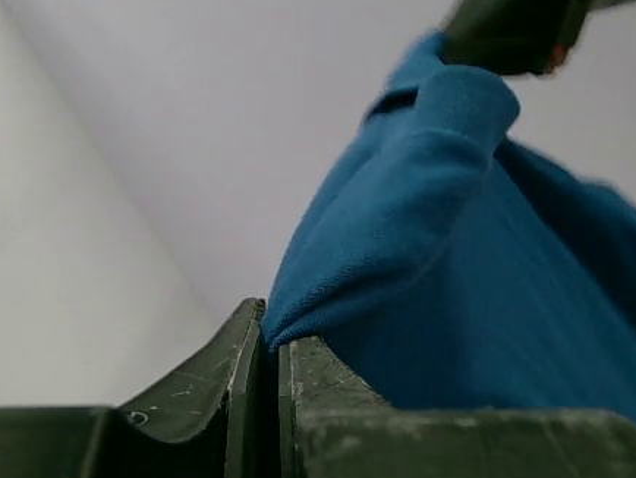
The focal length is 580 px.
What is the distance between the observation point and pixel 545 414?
3.4cm

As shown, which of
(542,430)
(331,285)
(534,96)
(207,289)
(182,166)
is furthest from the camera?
(207,289)

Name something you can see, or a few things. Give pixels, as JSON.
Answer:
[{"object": "cloth", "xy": [482, 273]}]

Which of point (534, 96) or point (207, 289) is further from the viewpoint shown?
point (207, 289)

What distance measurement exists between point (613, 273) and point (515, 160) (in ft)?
0.19

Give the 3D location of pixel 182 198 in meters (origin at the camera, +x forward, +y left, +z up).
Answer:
(1.018, 0.243, 0.072)

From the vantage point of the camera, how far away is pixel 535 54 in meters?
0.37

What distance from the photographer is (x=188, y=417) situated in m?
0.07

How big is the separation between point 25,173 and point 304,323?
34.78 inches

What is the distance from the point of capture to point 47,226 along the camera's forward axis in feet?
2.88

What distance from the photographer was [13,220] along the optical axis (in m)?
0.83

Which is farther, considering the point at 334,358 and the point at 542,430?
the point at 334,358

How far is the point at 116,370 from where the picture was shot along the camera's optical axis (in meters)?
0.92

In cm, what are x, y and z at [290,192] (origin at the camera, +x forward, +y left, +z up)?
(95.5, 4.6, 7.6)

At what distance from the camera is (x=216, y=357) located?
101 mm

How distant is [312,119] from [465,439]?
0.87 meters

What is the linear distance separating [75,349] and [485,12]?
0.76 m

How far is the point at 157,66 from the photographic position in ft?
2.98
